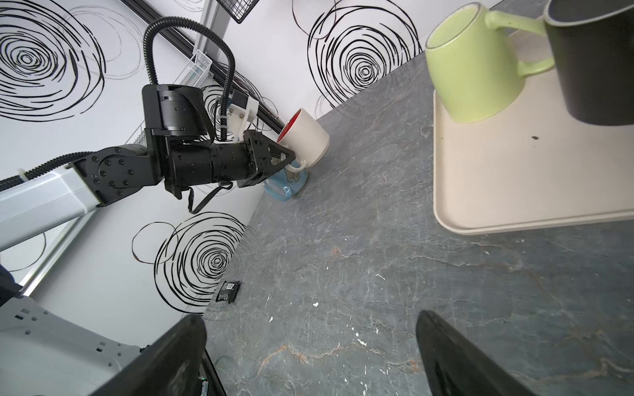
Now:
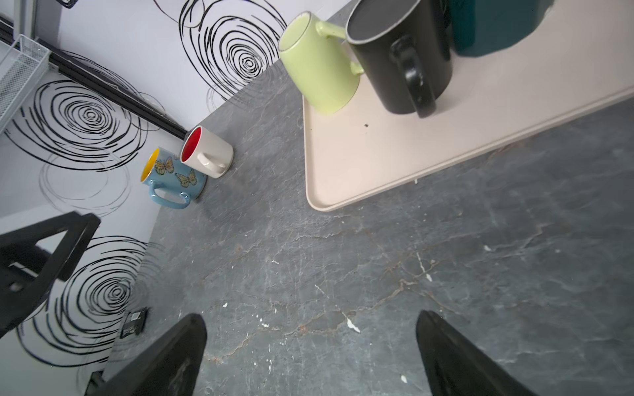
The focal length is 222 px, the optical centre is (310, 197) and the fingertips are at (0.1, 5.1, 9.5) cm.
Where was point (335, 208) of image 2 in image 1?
[477, 232]
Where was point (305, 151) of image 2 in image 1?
[435, 160]
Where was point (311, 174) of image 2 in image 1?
[441, 187]
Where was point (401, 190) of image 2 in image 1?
[605, 229]
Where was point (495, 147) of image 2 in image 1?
out of view
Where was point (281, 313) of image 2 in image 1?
[384, 337]
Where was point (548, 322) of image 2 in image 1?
out of view
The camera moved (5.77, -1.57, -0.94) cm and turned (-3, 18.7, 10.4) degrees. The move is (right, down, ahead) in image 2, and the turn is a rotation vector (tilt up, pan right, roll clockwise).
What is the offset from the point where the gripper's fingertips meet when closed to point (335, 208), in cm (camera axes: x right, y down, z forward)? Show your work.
In image 1: (477, 232)
Lens distortion: small
Without the rotation = (477, 232) rotated by (3, -18.7, -10.4) degrees = (385, 196)
Parallax in x = 385 - 335 = 50 px
Pixels from centre = 385 - 310 = 75 px
Depth = (focal length * move right - pixels from centre * move ahead) / parallax = (222 * 5.77 - 75 * (-0.94)) / 50 = (1280.94 - (-70.5)) / 50 = 1351.44 / 50 = 27.0 cm
Right of the camera: about 3.1 cm
Down from the camera: about 1.2 cm
Offset = (right, down, depth) - fingertips = (3.1, 1.2, 27.0) - (0.1, 5.1, 9.5) = (3.0, -3.9, 17.5) cm
Between the fingers? no
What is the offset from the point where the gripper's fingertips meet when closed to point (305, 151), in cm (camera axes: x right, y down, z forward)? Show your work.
In image 1: (435, 160)
Lens distortion: small
Without the rotation = (435, 160) rotated by (3, -18.7, -10.4) degrees = (345, 139)
Parallax in x = 345 - 305 = 40 px
Pixels from centre = 345 - 310 = 35 px
Depth = (focal length * move right - pixels from centre * move ahead) / parallax = (222 * 5.77 - 35 * (-0.94)) / 40 = (1280.94 - (-32.9)) / 40 = 1313.84 / 40 = 32.8 cm
Right of the camera: about -0.7 cm
Down from the camera: about -6.2 cm
Offset = (right, down, depth) - fingertips = (-0.7, -6.2, 32.8) - (0.1, 5.1, 9.5) = (-0.8, -11.3, 23.3) cm
Between the fingers? no
